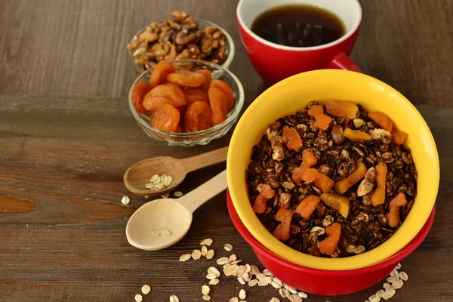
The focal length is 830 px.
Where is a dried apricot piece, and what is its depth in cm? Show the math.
Location: (380, 185)
Edge pixels: (377, 204), (382, 164)
Size in pixels = sqrt((382 - 377)^2 + (204 - 164)^2) = 40 px
Actual size ≈ 2.8 cm
Distance = focal length * actual size / size in pixels = 830 * 2.8 / 40 = 58.1 cm
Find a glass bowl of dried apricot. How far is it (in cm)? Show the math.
Location: (186, 102)
Edge pixels: (128, 102), (243, 100)
Size in pixels = sqrt((243 - 128)^2 + (102 - 100)^2) = 115 px
Actual size ≈ 9.3 cm
Distance = focal length * actual size / size in pixels = 830 * 9.3 / 115 = 67.1 cm
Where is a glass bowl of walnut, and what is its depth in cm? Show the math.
Location: (180, 42)
Edge pixels: (127, 44), (232, 40)
Size in pixels = sqrt((232 - 127)^2 + (44 - 40)^2) = 105 px
Actual size ≈ 9.3 cm
Distance = focal length * actual size / size in pixels = 830 * 9.3 / 105 = 73.5 cm
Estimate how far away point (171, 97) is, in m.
0.66
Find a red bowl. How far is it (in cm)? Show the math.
Location: (322, 275)
Edge pixels: (258, 259), (391, 269)
Size in pixels = sqrt((391 - 258)^2 + (269 - 259)^2) = 133 px
Actual size ≈ 9.0 cm
Distance = focal length * actual size / size in pixels = 830 * 9.0 / 133 = 56.2 cm
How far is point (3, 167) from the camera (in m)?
0.67
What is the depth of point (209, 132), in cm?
66.5
